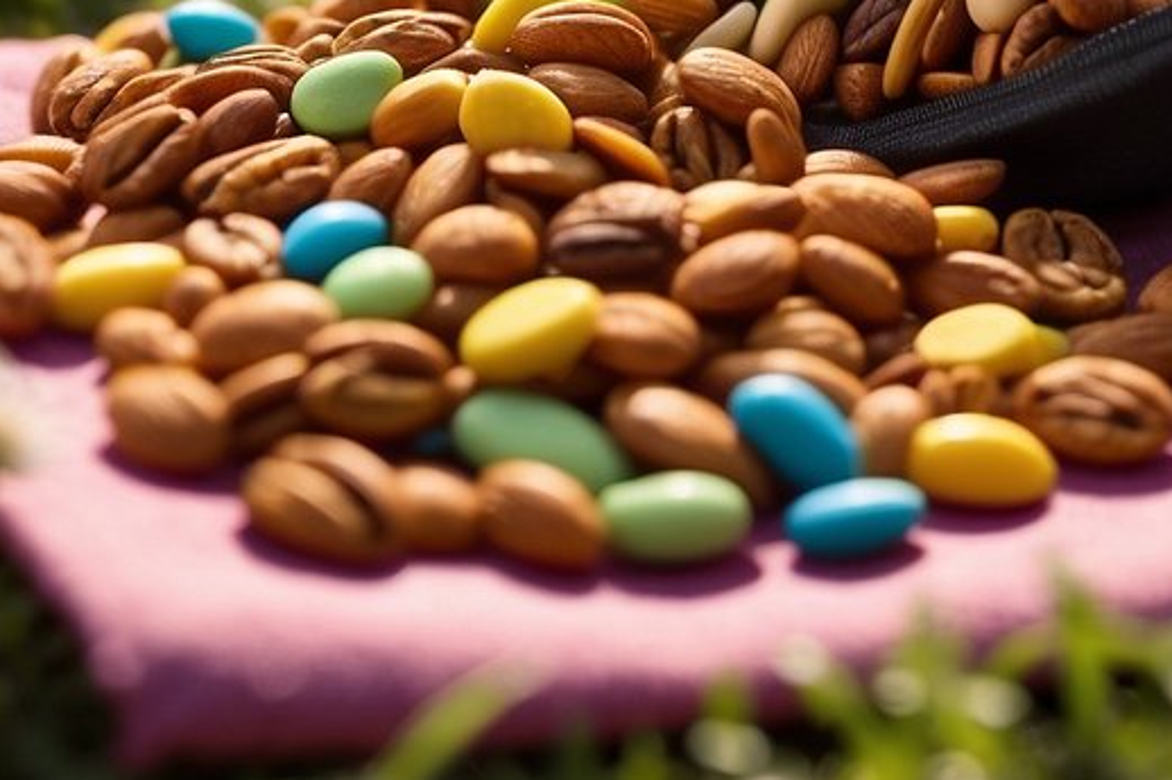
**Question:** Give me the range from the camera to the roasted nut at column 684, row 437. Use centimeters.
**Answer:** 50.8

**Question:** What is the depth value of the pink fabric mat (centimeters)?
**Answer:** 47.5

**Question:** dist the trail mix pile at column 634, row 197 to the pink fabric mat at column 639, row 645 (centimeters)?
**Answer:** 8.1

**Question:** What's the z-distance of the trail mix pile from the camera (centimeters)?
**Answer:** 53.8

